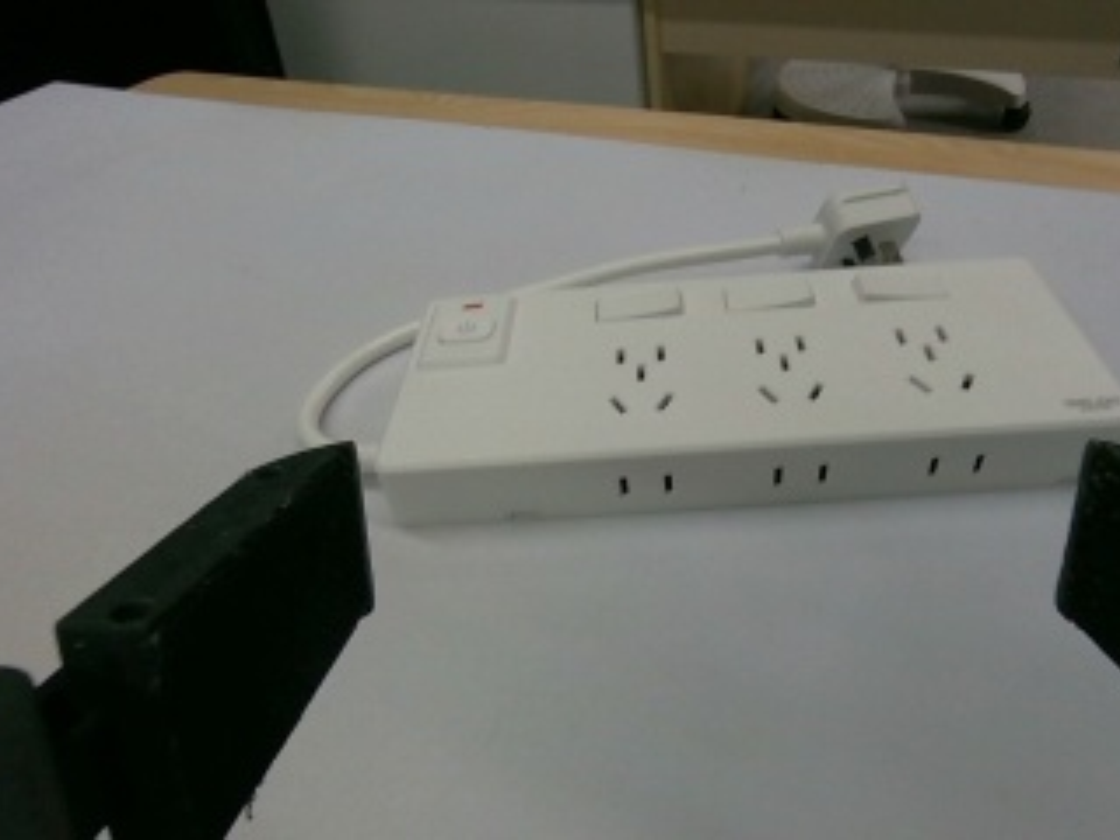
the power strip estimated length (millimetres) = 211
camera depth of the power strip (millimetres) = 223
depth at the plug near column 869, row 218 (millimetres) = 280
